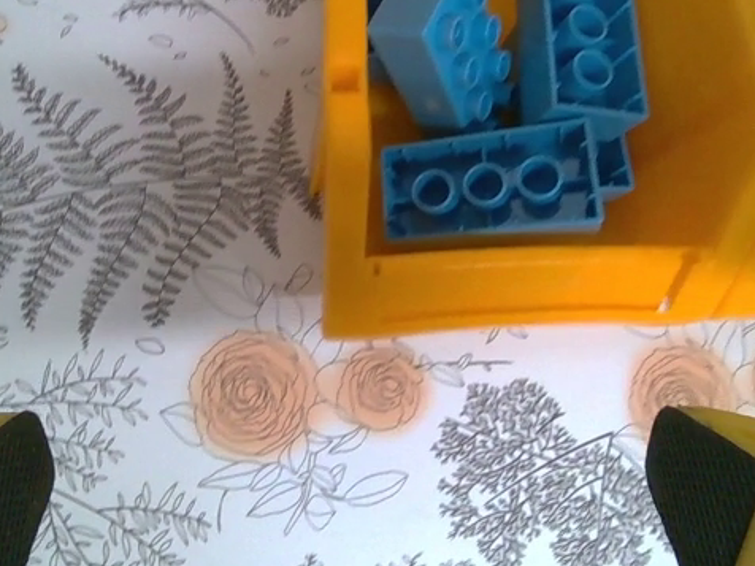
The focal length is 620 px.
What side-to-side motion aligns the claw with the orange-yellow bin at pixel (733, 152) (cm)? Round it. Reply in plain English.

With respect to the gripper tips, the lateral displacement of the orange-yellow bin at pixel (733, 152) is 10 cm right.

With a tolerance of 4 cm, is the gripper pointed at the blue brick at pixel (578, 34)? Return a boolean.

False

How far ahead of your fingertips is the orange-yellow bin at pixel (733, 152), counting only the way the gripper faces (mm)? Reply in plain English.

Depth-wise, along the approach, the orange-yellow bin at pixel (733, 152) lies in front of the fingers by 85 mm.

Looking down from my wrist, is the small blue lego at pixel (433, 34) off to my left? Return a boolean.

False

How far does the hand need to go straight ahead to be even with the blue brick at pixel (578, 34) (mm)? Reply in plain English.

Ignoring sideways offset, the blue brick at pixel (578, 34) is ahead of the fingertips along the approach axis by 124 mm.

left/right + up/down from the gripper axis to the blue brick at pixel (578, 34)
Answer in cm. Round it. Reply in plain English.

To line the gripper up with the blue brick at pixel (578, 34) in its own frame, it should move 7 cm right and 4 cm up.

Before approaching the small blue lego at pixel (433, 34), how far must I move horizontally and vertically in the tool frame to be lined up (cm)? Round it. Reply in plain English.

The sideways and vertical offset from the gripper's axis to the small blue lego at pixel (433, 34) is 2 cm right and 4 cm up.

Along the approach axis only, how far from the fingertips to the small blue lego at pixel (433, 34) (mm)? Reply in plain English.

The along-axis distance from the fingertips to the small blue lego at pixel (433, 34) works out to 104 mm.

